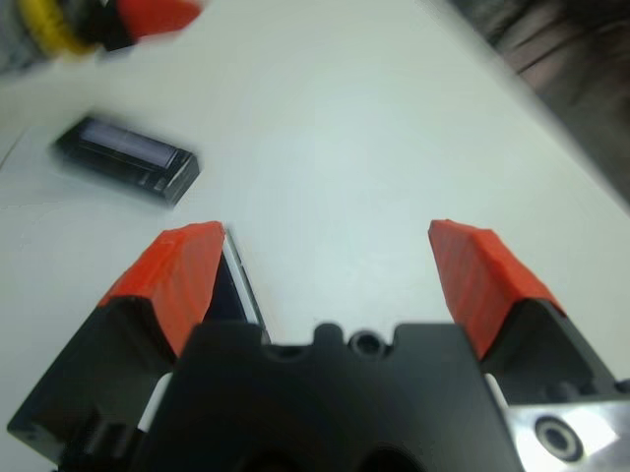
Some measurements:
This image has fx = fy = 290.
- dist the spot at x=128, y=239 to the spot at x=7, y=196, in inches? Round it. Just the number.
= 4
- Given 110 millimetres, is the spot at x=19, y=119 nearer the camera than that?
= No.
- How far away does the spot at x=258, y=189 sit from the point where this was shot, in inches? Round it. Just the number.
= 11
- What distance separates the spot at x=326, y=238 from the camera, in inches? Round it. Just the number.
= 11
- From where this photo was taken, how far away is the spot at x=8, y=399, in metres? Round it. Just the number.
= 0.17
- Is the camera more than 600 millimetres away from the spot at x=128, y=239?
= No.
